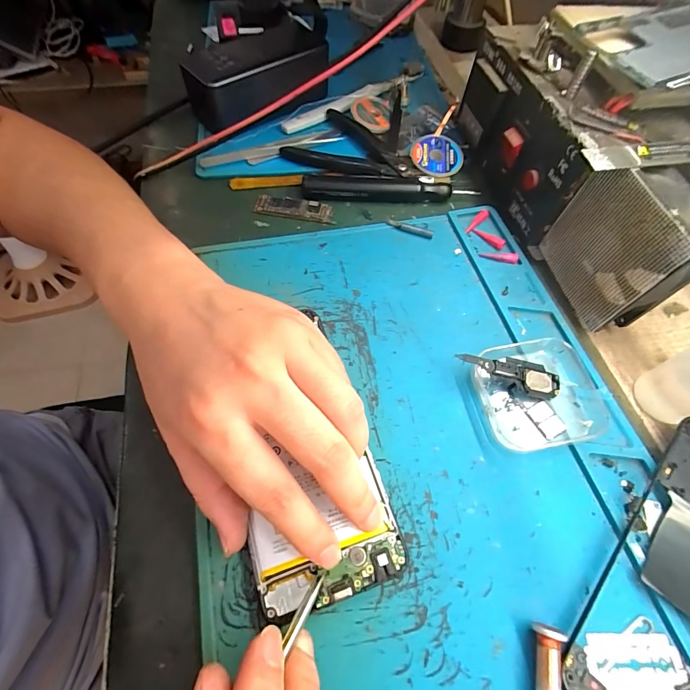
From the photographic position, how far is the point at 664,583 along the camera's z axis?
175 millimetres

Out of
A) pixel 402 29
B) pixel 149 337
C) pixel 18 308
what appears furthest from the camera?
pixel 18 308

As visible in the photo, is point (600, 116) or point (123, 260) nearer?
point (123, 260)

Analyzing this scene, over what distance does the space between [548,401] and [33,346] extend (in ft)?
4.344

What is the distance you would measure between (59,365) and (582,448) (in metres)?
1.273

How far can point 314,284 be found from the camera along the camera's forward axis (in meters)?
0.264

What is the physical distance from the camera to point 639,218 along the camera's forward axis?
19.9 cm

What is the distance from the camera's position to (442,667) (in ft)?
0.531

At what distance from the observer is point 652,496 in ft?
0.652

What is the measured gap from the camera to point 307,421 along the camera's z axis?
0.486 feet

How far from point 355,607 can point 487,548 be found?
0.072 m

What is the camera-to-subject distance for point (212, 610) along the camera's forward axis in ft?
0.552

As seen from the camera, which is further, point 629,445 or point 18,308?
point 18,308

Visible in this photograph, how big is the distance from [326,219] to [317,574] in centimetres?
24.2

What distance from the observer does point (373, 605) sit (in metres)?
0.172

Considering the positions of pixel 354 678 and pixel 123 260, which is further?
pixel 123 260

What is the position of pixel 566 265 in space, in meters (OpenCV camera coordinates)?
(0.154, -0.055, 0.256)

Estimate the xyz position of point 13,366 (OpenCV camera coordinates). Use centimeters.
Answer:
(-93.0, 5.9, 103.1)

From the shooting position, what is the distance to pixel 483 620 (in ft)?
0.560

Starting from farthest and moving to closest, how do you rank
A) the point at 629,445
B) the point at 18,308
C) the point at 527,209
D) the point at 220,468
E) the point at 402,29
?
the point at 18,308
the point at 402,29
the point at 527,209
the point at 629,445
the point at 220,468

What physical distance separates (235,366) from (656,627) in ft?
0.743

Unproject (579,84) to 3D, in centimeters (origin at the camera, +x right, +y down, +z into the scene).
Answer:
(14.8, -16.5, 23.3)

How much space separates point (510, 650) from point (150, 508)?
187mm
